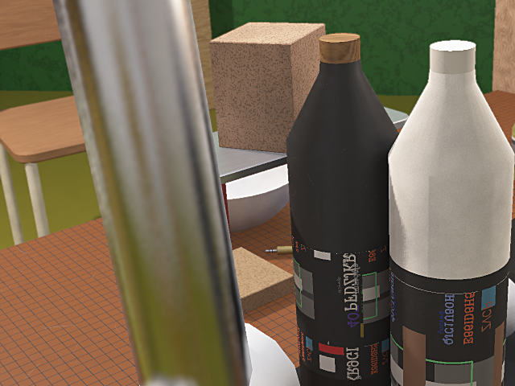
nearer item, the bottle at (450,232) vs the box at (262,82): the bottle
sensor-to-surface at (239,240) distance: 102.2 centimeters
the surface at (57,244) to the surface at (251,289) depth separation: 18.4 centimeters
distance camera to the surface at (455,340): 60.1 centimeters
